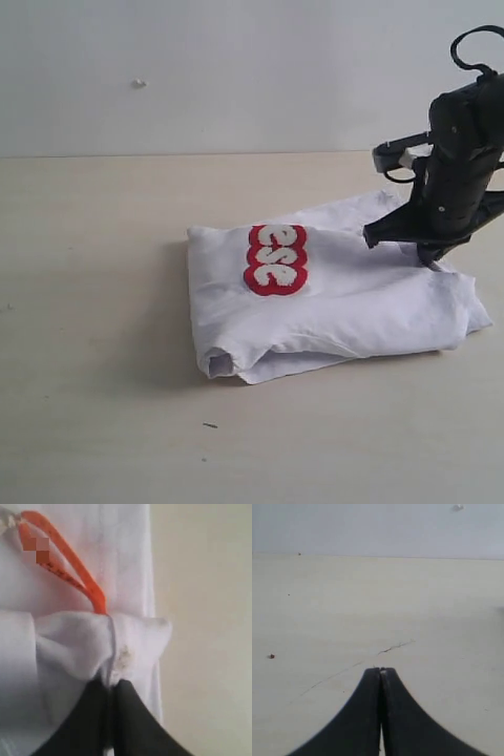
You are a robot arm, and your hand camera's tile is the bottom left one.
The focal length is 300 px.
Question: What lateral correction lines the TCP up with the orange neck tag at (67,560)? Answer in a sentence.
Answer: The lateral offset of the orange neck tag at (67,560) from the gripper fingertips is 0.7 inches left.

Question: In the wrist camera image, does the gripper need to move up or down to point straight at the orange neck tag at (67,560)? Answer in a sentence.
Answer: For pointing at the orange neck tag at (67,560), the required shift in the wrist image is up.

